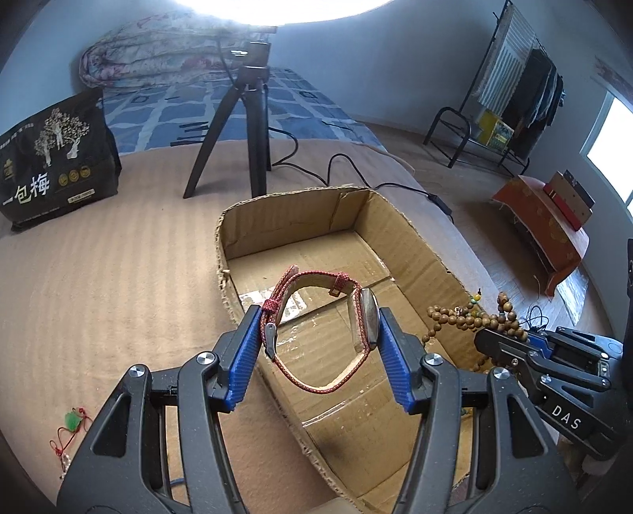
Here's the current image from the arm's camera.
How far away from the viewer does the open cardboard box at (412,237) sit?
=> 9.0 in
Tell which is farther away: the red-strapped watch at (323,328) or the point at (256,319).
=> the red-strapped watch at (323,328)
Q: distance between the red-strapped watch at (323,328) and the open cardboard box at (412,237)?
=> 4.8 in
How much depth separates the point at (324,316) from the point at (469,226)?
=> 32.1 in
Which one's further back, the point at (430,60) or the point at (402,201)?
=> the point at (430,60)
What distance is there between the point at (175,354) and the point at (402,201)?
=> 14.6 in
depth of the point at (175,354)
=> 6.2 in
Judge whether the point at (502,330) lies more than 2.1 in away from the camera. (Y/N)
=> Y
